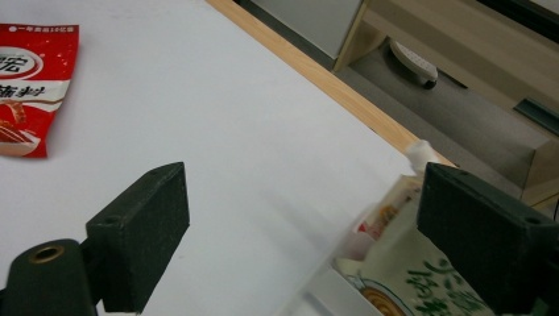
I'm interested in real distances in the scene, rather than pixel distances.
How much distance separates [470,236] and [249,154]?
306 millimetres

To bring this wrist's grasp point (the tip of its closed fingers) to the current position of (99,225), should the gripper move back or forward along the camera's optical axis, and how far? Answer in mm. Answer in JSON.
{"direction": "back", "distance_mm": 51}

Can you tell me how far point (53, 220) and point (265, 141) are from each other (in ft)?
0.79

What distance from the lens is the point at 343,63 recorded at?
1666 millimetres

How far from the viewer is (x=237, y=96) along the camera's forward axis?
1.399ft

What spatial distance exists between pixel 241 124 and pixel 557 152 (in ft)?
6.07

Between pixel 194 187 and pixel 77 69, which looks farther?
pixel 77 69

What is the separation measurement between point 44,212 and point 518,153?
2.08 metres

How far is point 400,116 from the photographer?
155.0 centimetres

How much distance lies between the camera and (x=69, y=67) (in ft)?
1.22

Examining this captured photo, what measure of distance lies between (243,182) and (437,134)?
1.49m

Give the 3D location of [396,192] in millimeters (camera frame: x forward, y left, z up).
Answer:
(263, -108, -32)

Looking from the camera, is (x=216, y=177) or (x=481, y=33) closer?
(x=216, y=177)

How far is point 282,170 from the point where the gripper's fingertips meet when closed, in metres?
0.25

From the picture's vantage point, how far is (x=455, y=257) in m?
0.08

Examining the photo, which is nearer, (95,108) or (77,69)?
(95,108)

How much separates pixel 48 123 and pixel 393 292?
0.38 meters

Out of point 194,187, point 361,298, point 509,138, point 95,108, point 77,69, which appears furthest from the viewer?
point 509,138

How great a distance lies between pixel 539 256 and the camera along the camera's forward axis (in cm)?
6.1

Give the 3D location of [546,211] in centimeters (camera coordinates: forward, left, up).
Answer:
(130.3, -122.5, -24.6)

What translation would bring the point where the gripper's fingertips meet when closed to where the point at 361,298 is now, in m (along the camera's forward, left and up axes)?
(0.132, -0.062, -0.114)

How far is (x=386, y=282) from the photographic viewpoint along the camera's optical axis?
0.765 ft

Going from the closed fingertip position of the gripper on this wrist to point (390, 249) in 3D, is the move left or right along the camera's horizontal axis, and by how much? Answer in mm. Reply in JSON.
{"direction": "right", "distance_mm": 81}

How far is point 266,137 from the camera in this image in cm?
39.1

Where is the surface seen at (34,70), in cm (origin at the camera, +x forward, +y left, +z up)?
(35.7, 30.6, 11.0)

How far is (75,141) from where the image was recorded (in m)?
0.32

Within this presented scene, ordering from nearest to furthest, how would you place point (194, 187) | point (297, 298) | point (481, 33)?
point (297, 298) → point (194, 187) → point (481, 33)
